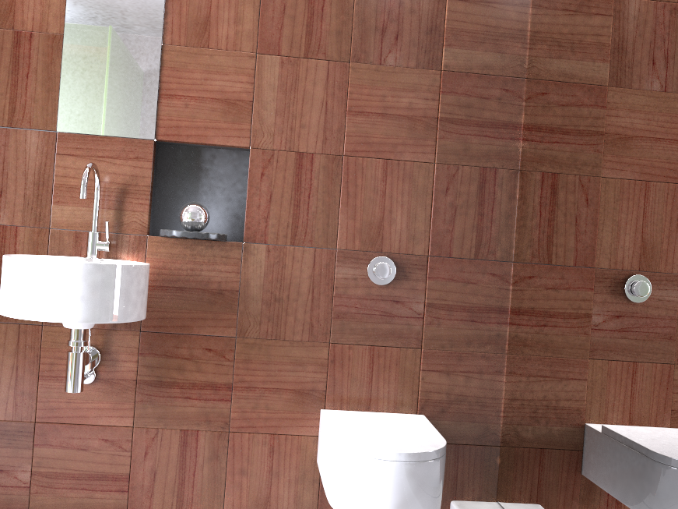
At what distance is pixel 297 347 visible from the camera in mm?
2330

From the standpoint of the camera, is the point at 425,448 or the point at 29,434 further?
the point at 29,434

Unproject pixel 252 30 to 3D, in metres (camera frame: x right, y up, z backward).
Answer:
(-0.29, 0.75, -2.30)

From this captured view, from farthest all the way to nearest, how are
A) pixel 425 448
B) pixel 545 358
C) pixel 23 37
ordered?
pixel 23 37, pixel 545 358, pixel 425 448

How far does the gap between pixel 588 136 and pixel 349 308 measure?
932mm

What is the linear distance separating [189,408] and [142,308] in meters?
0.45

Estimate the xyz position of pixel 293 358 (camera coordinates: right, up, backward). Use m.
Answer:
(-0.16, -0.35, -2.33)

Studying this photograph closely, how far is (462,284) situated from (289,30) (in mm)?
1042

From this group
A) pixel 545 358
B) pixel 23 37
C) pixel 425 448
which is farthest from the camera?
pixel 23 37

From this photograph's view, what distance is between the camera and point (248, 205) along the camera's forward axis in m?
2.31

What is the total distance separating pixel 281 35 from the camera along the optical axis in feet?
7.58

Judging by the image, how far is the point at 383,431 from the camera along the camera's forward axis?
2.01m

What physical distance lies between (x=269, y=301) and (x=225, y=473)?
1.95 ft

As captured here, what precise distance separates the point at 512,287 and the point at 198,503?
1.28 metres

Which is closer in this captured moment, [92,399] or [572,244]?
[572,244]

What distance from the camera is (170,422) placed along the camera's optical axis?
7.51 ft

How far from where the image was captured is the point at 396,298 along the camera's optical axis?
2.36 metres

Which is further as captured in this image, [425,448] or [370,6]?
[370,6]

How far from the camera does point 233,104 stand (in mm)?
2298

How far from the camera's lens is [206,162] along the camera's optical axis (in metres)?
2.40

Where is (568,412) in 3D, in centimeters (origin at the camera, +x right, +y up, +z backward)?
(63, -43, -191)

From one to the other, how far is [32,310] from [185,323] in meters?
0.55

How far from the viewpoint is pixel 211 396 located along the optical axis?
230 centimetres
